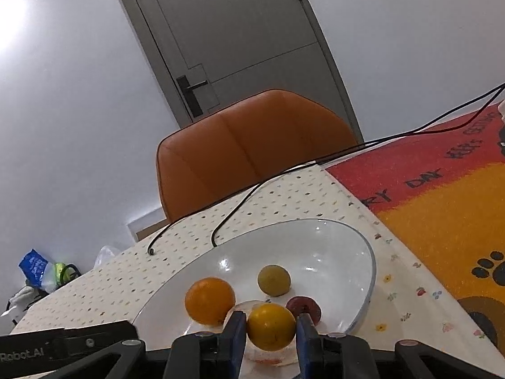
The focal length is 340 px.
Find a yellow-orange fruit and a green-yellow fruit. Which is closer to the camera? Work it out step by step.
Yellow-orange fruit: at (271, 327), depth ≈ 12.7 cm
Green-yellow fruit: at (274, 280), depth ≈ 27.4 cm
Compare the depths: 12.7 < 27.4
Closer to the camera: yellow-orange fruit
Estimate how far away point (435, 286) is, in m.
0.215
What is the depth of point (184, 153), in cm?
70.2
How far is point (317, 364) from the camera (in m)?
0.092
